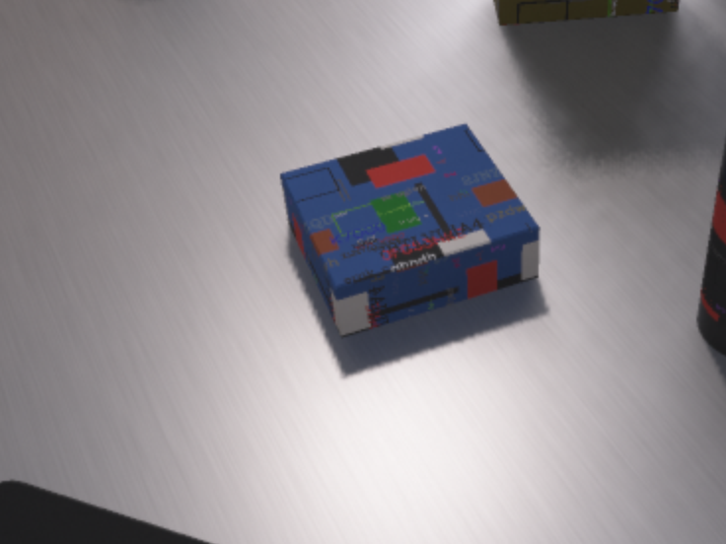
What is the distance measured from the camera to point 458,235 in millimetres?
471

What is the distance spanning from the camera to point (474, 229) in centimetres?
47.3

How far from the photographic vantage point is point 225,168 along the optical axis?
56.1 centimetres

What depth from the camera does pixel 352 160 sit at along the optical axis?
51.1cm

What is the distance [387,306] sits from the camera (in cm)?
47.2

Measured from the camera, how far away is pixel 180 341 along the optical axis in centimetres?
48.2

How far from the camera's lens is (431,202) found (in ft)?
1.599

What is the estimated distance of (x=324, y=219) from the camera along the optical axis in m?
0.485
